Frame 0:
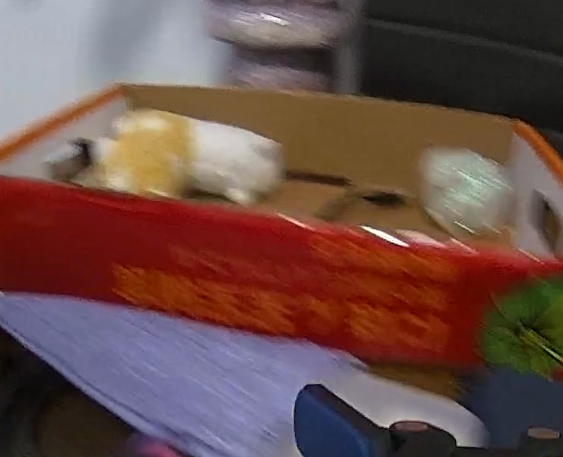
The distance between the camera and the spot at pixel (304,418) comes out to 12.4 centimeters.
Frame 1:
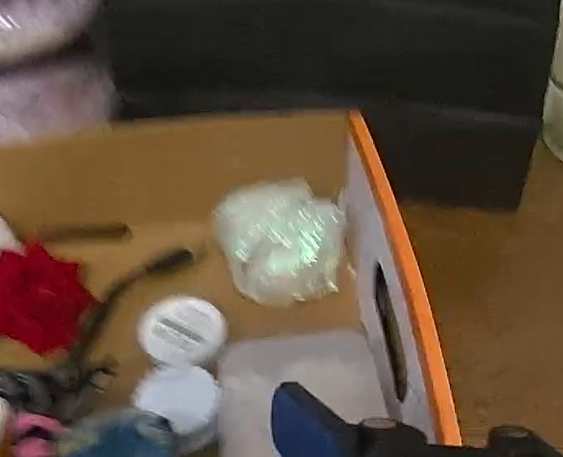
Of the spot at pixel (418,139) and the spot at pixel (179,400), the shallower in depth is the spot at pixel (179,400).
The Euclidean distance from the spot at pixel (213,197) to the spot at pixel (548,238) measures 20.1 centimeters.
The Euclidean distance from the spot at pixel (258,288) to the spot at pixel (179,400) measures 6.6 centimeters.
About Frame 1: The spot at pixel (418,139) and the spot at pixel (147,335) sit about 18.7 centimeters from each other.
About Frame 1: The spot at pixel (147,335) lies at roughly 28.0 centimeters from the camera.
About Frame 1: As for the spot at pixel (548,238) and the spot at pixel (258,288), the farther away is the spot at pixel (548,238).
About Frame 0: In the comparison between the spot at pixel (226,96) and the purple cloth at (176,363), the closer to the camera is the purple cloth at (176,363).
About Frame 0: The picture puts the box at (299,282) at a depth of 26.4 centimeters.
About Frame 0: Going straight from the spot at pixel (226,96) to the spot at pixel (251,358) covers 28.7 centimeters.
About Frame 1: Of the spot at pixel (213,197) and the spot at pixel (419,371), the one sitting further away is the spot at pixel (213,197).
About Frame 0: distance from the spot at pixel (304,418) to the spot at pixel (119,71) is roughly 66.3 centimeters
